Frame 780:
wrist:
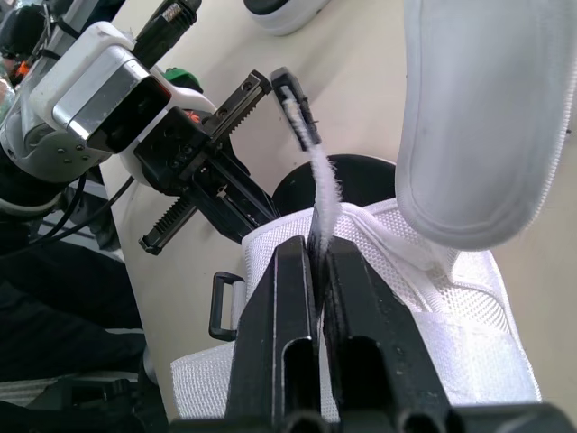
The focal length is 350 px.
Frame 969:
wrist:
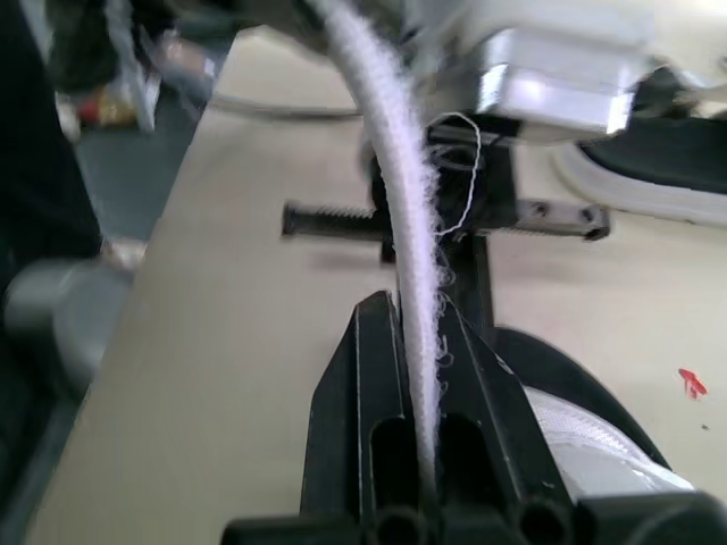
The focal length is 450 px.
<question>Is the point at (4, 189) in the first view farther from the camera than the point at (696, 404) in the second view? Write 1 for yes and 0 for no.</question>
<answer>1</answer>
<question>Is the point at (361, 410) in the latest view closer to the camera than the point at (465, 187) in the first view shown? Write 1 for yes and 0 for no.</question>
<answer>1</answer>
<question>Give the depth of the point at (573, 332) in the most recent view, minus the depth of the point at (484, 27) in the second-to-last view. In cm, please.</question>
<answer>12.8 centimetres.</answer>
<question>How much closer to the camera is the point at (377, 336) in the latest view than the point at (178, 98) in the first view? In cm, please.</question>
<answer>11.2 centimetres.</answer>
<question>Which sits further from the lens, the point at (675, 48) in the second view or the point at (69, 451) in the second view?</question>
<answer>The point at (69, 451) in the second view.</answer>
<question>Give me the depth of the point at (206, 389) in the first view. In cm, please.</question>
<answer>Roughly 12.3 centimetres.</answer>
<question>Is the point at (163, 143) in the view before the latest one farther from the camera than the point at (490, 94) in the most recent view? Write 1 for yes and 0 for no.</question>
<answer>1</answer>
